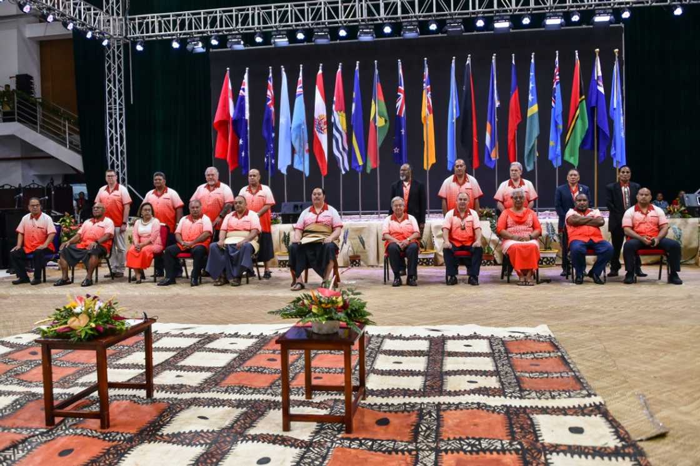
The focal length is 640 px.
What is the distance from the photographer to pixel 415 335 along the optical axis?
4.82 meters

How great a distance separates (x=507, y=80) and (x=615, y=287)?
244 inches

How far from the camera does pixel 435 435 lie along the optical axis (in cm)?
281

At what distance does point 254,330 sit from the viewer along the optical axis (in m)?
5.11

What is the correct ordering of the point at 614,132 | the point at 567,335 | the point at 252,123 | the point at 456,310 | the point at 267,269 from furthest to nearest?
the point at 252,123 > the point at 614,132 > the point at 267,269 > the point at 456,310 > the point at 567,335

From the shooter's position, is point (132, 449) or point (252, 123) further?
point (252, 123)

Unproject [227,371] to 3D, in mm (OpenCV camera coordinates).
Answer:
(-743, 842, 3902)

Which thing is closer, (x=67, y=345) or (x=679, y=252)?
(x=67, y=345)

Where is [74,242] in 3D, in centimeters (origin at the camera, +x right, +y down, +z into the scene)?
(-378, 13, 886)

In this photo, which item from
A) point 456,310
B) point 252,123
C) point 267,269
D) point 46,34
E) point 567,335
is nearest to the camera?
point 567,335

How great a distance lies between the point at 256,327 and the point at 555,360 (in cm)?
238

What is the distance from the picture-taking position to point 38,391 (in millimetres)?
3600

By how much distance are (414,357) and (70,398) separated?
2.05m

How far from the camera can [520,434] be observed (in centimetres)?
279

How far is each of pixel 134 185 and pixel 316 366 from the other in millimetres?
12353

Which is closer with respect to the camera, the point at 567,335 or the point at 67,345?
the point at 67,345

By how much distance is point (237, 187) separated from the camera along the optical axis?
13.8 m

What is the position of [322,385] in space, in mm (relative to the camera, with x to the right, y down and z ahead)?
(-148, 811, 3420)

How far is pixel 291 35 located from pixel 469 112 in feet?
15.9

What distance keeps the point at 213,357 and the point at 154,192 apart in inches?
207

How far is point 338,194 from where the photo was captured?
1333 cm

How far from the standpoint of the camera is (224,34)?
1146 centimetres

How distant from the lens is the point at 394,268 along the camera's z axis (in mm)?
7988
